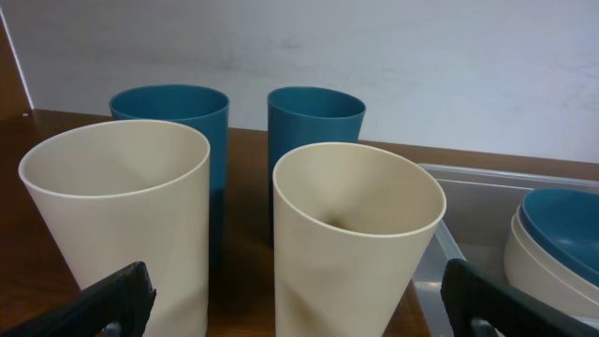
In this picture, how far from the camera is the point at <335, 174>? The depth is 20.7 centimetres.
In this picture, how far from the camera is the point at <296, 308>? The depth is 16.8 centimetres.
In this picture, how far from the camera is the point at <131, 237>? The depth is 14.8 centimetres.
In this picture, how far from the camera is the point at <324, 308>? The depth is 15.6 centimetres.
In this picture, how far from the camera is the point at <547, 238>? The depth is 26.2 centimetres.
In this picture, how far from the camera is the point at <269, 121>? The depth is 27.7 centimetres.
